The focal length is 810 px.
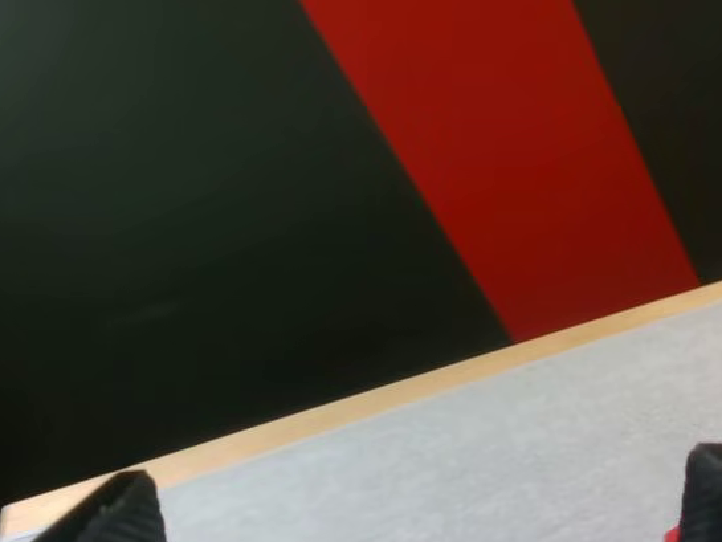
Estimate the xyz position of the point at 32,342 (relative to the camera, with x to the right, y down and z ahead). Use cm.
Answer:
(-40.6, 8.8, 101.7)

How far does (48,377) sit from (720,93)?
3.169ft

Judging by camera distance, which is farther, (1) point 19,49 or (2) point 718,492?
(1) point 19,49

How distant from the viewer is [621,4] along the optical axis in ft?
3.29

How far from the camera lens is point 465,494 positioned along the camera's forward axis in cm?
65.5

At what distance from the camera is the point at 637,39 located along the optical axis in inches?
40.57

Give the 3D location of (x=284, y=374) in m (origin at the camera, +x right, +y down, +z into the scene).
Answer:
(-0.107, 0.144, 1.126)

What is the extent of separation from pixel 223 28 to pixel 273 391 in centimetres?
49.6

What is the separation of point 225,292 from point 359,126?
0.27 metres

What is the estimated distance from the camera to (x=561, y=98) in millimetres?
1044

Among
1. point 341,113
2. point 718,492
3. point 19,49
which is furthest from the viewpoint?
point 341,113

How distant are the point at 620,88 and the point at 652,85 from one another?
4.7 centimetres

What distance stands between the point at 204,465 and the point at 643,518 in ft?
1.26

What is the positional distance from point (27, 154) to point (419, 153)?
1.514 ft

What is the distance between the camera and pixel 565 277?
1.17m

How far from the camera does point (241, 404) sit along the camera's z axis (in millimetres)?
1130

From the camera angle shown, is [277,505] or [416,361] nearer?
[277,505]

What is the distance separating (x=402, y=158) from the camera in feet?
3.37

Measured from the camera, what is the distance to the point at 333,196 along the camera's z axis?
3.371 feet

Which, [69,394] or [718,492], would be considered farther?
[69,394]

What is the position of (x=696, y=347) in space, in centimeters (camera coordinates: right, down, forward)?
(32.2, 7.4, 77.1)

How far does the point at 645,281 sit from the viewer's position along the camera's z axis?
3.983ft

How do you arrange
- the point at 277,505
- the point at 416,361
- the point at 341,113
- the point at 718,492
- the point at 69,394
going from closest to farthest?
the point at 718,492 < the point at 277,505 < the point at 341,113 < the point at 69,394 < the point at 416,361
